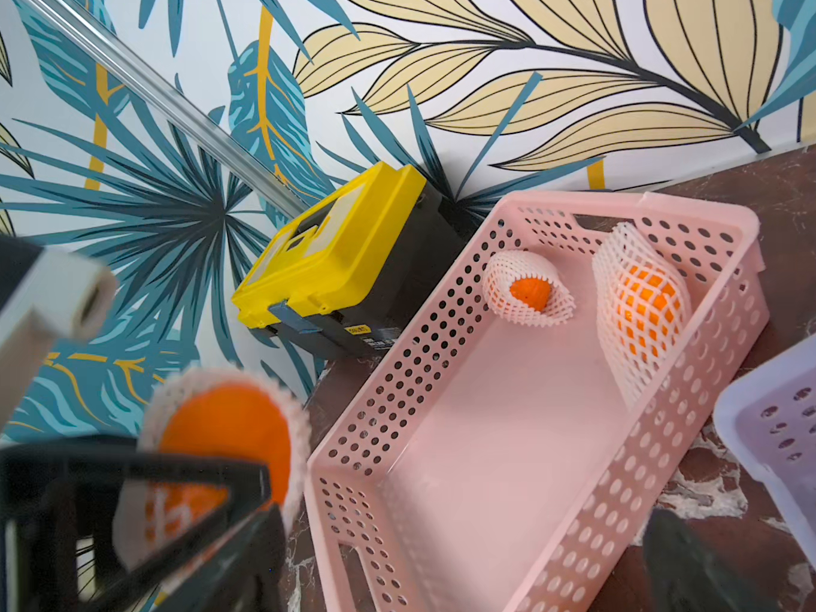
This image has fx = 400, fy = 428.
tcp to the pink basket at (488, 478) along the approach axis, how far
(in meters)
Approximately 0.185 meters
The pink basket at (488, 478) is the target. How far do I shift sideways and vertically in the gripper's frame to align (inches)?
Right: 0.9 inches and down: 7.7 inches
